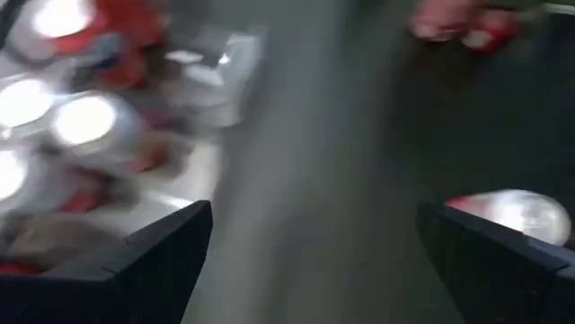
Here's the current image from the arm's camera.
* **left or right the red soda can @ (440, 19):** Right
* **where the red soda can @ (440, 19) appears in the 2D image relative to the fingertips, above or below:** Above
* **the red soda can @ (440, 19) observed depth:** 40 cm
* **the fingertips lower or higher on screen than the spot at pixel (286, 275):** Higher
